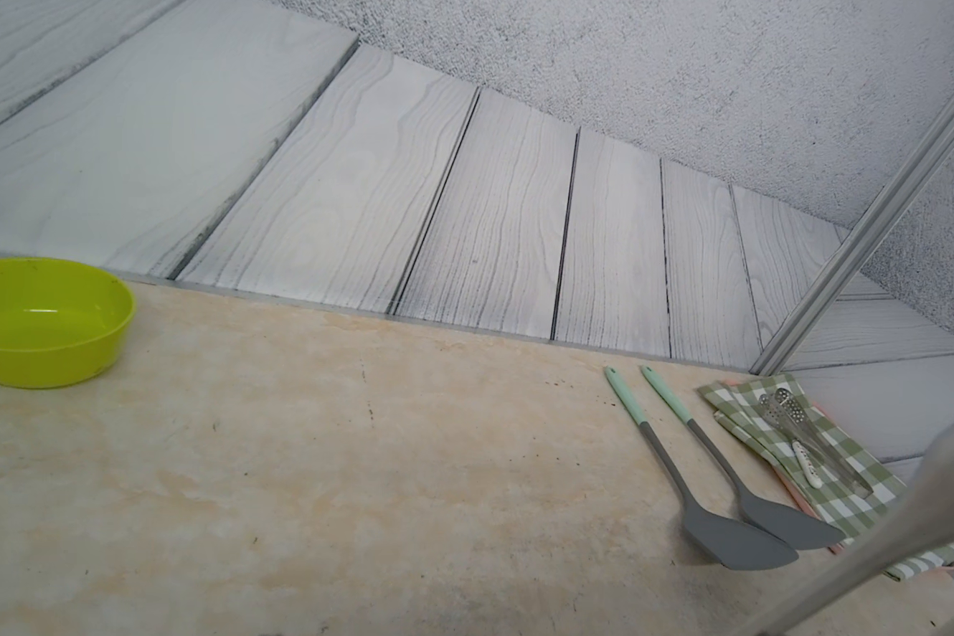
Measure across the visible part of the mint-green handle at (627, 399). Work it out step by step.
Physical size ~ 8.9 cm
Opposite edges: (607, 366), (642, 422)
Size in pixels = sqrt((642 - 607)**2 + (422 - 366)**2) = 66 px
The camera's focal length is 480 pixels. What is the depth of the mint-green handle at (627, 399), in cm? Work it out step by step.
Distance from the camera = focal length * physical size / size in pixels = 480 * 8.9 / 66 = 64.7 cm
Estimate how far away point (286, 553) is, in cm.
32.2
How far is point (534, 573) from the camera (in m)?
0.38
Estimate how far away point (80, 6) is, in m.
0.36
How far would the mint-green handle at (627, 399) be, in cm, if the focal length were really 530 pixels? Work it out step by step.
Distance from the camera = focal length * physical size / size in pixels = 530 * 8.9 / 66 = 71.5 cm
